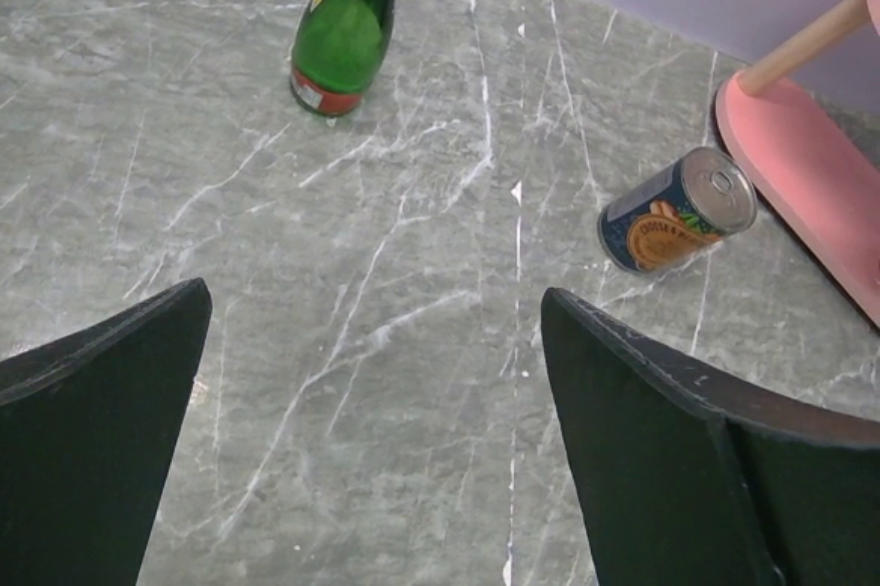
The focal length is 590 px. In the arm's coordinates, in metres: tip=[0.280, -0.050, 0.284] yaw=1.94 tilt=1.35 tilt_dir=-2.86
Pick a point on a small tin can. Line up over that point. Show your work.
Small tin can: pixel (677, 214)
Where the gripper would land: (236, 427)
Gap right in the picture ≈ 0.307 m
Gap up in the picture ≈ 0.167 m
Picture right, in the arm's axes = (cos(yaw), sin(yaw)) = (cos(1.94), sin(1.94)) = (-0.361, 0.933)
Picture up, in the arm's axes = (-sin(yaw), cos(yaw)) = (-0.933, -0.361)
Move = gap right × picture right + gap up × picture up = 0.307 × (-0.361, 0.933) + 0.167 × (-0.933, -0.361) = (-0.267, 0.226) m
Target = tip + move = (0.280, -0.050) + (-0.267, 0.226) = (0.013, 0.176) m
Distance to move = √((-0.267)² + 0.226²) = 0.350 m
Lined up already (within 0.02 m)? 0.350 ≥ 0.02, so no
